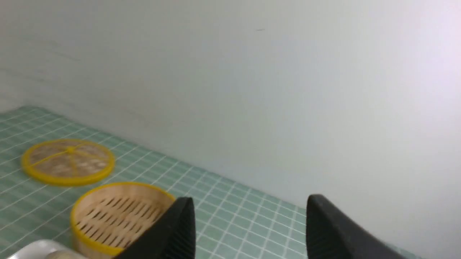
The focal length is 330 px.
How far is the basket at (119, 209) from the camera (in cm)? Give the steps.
Real span: about 21.8 cm
Edges: (75, 247), (147, 184)
Span in the image = sqrt((147 - 75)^2 + (247 - 184)^2) = 96 px
Distance = focal length * real span / span in the image = 330 * 21.8 / 96 = 74.9 cm
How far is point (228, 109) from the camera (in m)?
0.911
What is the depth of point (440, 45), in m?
0.688
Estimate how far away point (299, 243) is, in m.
0.816
